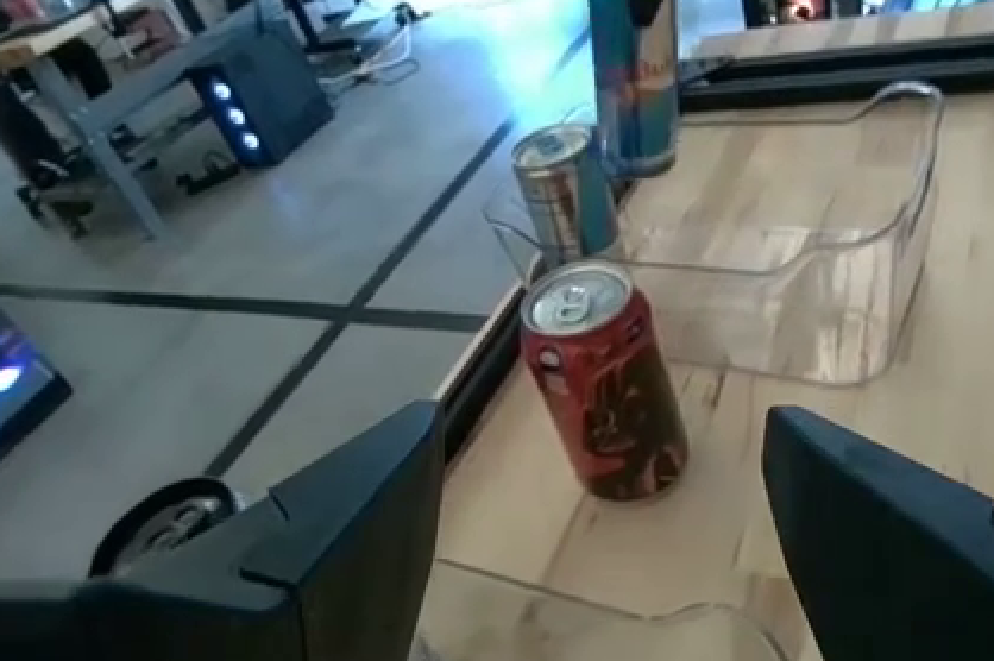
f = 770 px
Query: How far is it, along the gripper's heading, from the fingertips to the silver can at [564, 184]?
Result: About 35.9 cm
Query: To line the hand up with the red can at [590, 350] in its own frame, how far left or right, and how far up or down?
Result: Right: 1.3 cm; down: 8.2 cm
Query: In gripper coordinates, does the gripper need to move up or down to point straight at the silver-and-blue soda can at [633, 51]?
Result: Up
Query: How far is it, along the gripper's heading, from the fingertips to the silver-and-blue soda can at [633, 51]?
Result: About 37.9 cm
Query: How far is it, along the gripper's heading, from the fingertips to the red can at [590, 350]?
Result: About 22.7 cm
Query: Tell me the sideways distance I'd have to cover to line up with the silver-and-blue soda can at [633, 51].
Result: Right: 4.4 cm
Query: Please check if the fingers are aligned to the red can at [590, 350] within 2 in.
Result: No
